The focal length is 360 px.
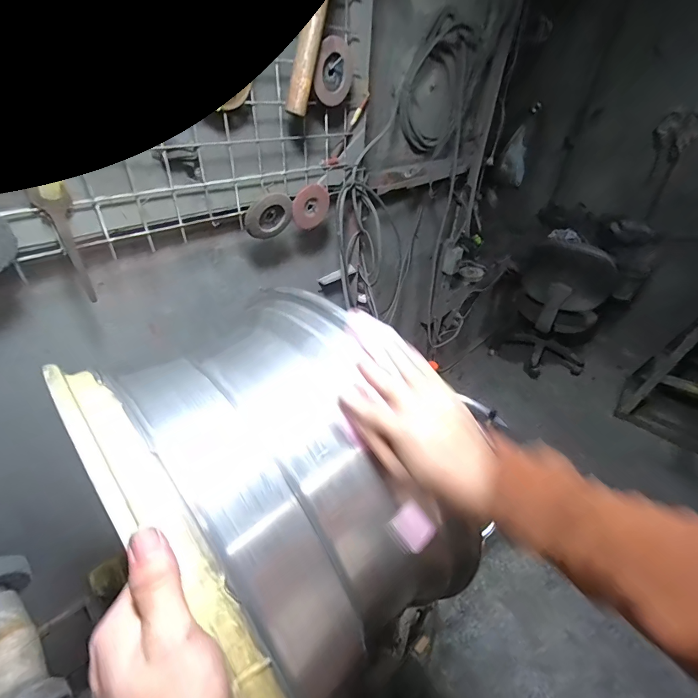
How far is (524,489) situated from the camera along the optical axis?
0.904ft

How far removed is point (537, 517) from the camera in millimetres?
265

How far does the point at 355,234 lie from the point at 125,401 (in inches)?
27.77

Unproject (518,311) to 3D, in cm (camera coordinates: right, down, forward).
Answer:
(83.9, -18.4, 176.0)

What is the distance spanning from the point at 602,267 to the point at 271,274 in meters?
1.432

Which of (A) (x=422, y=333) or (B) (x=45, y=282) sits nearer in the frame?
(B) (x=45, y=282)

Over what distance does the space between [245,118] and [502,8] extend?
85.9 centimetres

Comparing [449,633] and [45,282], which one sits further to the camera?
[449,633]

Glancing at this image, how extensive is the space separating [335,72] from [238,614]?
29.41 inches

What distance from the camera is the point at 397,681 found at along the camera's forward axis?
925 mm

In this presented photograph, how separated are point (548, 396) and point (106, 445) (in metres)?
1.917

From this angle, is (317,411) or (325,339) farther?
(325,339)

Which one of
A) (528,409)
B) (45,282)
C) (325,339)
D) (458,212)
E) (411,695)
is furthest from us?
(528,409)

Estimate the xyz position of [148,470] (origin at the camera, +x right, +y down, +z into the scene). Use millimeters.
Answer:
(-132, 80, 235)

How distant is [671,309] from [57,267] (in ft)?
6.301

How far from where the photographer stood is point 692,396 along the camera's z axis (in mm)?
1473

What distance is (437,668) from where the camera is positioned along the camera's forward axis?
0.968 meters

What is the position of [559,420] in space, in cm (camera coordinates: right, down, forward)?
(102.1, 34.8, 173.2)

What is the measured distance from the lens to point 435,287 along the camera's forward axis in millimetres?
1360

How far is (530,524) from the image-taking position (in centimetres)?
26.1

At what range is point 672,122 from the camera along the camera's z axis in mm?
1355

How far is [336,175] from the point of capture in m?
0.729

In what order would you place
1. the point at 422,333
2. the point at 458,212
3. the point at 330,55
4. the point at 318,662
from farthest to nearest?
the point at 422,333 > the point at 458,212 > the point at 330,55 > the point at 318,662
